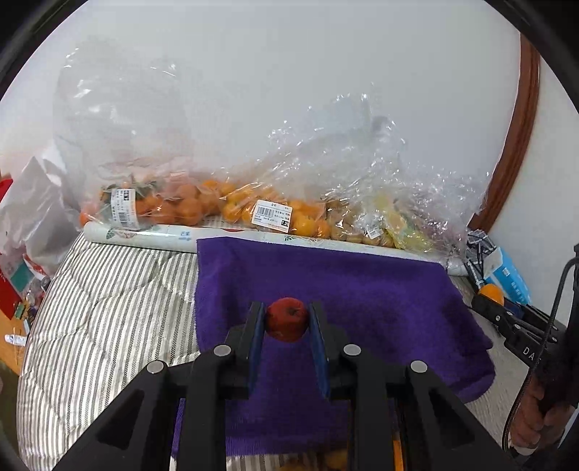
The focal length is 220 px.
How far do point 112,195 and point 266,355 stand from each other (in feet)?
0.81

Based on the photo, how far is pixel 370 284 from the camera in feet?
0.91

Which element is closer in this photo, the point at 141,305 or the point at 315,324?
the point at 315,324

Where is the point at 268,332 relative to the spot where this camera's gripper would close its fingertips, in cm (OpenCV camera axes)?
(-0.9, 0.8, -1.9)

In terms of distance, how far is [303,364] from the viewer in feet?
0.62

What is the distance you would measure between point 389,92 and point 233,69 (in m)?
0.27

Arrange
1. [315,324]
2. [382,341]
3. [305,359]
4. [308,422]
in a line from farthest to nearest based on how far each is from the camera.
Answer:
[382,341] → [305,359] → [308,422] → [315,324]

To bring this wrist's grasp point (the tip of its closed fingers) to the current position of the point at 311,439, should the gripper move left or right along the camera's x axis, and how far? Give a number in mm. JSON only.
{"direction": "right", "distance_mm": 18}

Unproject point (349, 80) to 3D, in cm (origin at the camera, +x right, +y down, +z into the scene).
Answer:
(10.3, -28.0, 27.3)

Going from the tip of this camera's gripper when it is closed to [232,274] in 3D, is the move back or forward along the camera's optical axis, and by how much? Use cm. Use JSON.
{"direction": "forward", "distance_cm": 9.0}

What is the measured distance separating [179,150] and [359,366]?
12.64 inches

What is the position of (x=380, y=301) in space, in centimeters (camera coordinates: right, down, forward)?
(12.1, 6.3, 26.1)

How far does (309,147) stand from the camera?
30.0 centimetres

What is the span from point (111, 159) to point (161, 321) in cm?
18.7

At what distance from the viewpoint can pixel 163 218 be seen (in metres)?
0.26

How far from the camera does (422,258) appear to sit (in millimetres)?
303

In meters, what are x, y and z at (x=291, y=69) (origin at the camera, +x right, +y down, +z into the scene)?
(0.009, -0.279, 0.257)

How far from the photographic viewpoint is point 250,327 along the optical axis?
0.303 ft

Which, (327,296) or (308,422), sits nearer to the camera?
(308,422)

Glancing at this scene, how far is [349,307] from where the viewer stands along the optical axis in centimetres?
24.6

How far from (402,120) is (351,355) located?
16.80 inches

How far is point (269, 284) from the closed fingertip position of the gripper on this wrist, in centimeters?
11.5

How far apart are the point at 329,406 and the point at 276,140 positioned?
1.059ft

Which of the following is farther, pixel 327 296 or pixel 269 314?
pixel 327 296

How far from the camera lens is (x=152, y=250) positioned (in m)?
0.26

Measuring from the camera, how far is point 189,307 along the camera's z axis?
213 millimetres

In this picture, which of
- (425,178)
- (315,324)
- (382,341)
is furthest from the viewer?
(425,178)
